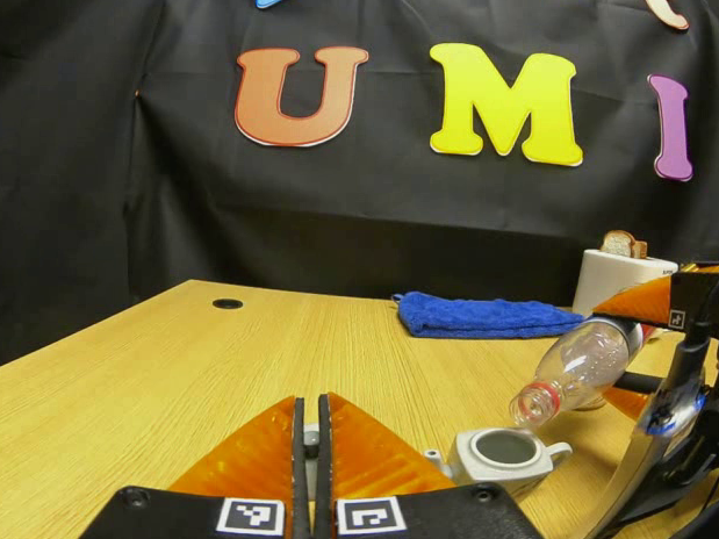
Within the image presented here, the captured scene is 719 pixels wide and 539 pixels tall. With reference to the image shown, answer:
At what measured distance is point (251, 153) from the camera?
0.741 meters

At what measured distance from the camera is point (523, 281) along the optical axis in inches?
28.56

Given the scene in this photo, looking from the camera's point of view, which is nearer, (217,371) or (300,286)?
(217,371)

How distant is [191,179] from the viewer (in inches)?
29.69

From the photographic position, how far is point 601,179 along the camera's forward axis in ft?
2.115

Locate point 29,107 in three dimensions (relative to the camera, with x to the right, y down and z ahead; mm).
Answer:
(-640, -359, 442)

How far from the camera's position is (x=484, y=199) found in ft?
2.294

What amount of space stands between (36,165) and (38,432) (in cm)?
64.5

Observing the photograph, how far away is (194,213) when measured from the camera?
2.548 ft

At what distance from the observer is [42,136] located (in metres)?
0.494

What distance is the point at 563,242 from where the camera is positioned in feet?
2.252

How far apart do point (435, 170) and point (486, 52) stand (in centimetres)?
34.5

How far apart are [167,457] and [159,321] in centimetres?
31.2

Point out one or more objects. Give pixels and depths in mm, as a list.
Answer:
- white toaster (620, 267): 529 mm
- white teapot (504, 454): 181 mm
- folded blue towel (481, 315): 579 mm
- wooden table (98, 402): 238 mm

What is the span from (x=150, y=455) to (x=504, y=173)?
75.1 centimetres

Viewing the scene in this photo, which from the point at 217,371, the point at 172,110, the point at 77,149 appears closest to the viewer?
the point at 217,371

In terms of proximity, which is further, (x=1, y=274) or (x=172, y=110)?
(x=172, y=110)

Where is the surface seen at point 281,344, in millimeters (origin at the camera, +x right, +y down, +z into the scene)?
(-98, 110, 461)
